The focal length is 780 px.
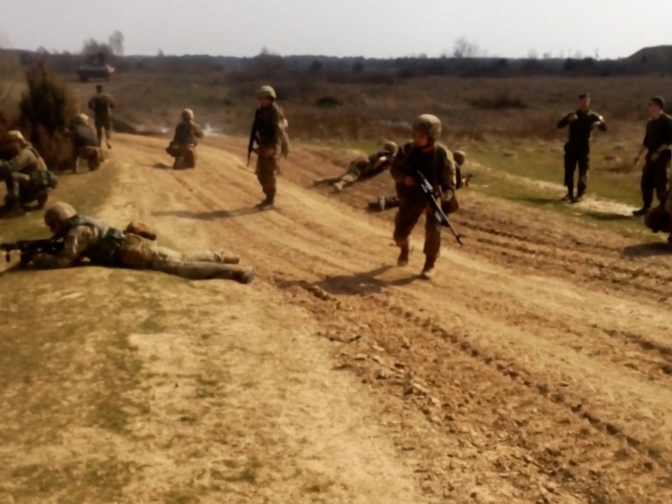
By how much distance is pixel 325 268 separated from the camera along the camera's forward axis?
10.2m

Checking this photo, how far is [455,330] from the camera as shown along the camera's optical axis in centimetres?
778

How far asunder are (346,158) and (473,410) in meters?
14.9

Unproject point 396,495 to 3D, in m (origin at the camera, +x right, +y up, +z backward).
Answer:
(0.40, -1.62, -5.20)

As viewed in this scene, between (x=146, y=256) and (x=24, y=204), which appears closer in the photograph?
(x=146, y=256)

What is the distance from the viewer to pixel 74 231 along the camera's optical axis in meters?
9.26

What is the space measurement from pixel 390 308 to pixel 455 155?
9.57 metres

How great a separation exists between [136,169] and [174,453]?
1250 centimetres

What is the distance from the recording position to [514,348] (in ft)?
24.0

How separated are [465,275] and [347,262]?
63.7 inches

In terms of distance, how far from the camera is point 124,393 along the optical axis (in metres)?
6.44

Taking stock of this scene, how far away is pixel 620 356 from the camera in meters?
7.13

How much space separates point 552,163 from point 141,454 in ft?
58.2

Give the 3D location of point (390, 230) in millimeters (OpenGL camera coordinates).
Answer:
(903, 356, -13001)

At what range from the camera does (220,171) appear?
17.9 meters

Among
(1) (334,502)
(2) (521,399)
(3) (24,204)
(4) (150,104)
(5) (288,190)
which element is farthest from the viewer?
(4) (150,104)

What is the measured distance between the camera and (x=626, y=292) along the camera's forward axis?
9079 millimetres

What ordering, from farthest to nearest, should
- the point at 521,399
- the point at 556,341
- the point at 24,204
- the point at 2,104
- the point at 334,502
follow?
the point at 2,104 → the point at 24,204 → the point at 556,341 → the point at 521,399 → the point at 334,502

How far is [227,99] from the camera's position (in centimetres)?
6065

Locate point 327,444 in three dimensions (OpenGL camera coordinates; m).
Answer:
(-0.06, -1.43, -5.81)

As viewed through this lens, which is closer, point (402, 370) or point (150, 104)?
point (402, 370)

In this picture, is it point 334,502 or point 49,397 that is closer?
point 334,502

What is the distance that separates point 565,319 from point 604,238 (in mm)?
3971
